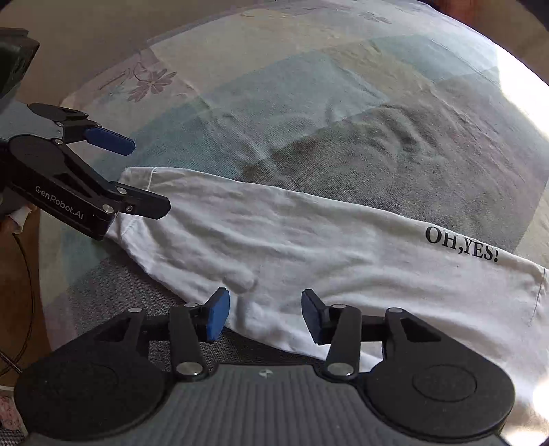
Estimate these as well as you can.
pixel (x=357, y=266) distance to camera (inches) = 7.2
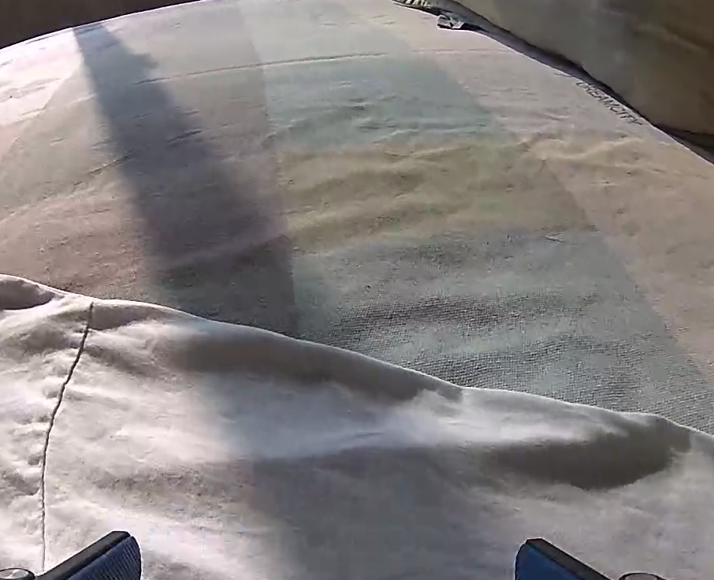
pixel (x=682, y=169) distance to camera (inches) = 15.4
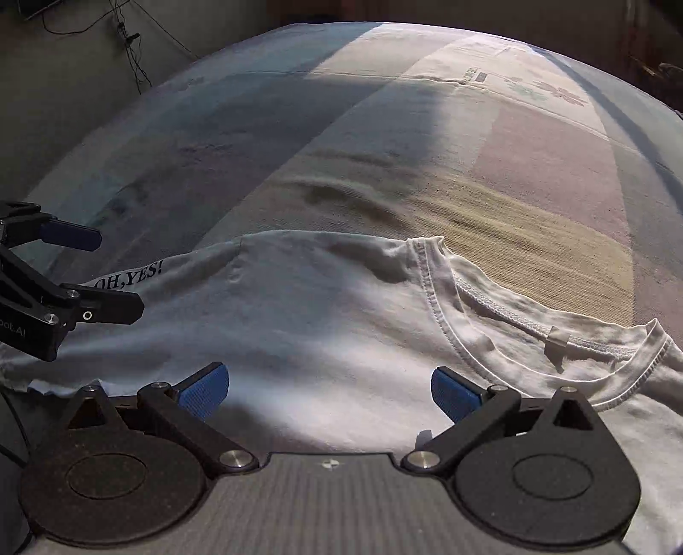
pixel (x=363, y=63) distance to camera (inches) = 19.4
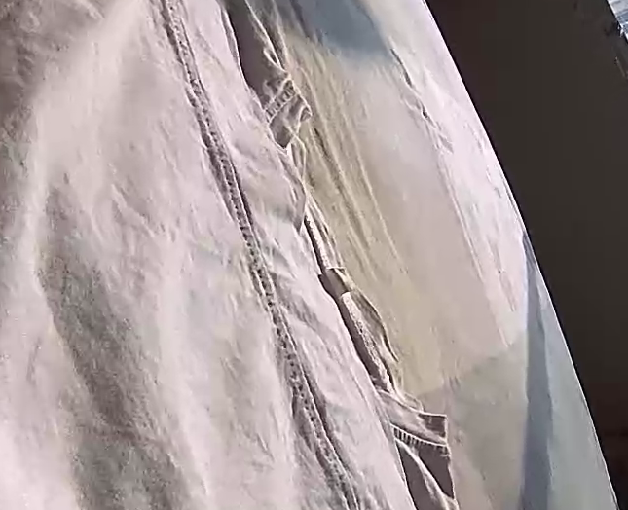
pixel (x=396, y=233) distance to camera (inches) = 18.9
